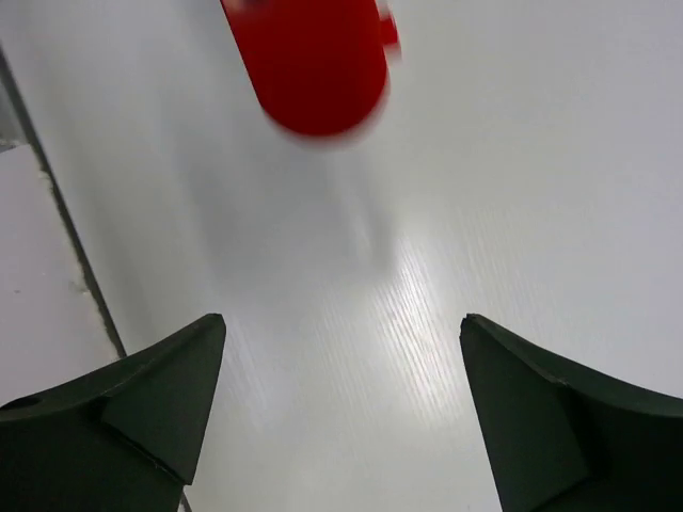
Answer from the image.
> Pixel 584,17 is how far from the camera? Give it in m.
0.332
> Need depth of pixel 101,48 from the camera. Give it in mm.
333
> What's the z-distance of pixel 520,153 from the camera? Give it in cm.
34.2
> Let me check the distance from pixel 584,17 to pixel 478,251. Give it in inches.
8.0
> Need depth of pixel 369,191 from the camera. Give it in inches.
13.6
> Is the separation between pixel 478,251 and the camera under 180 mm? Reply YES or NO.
NO.
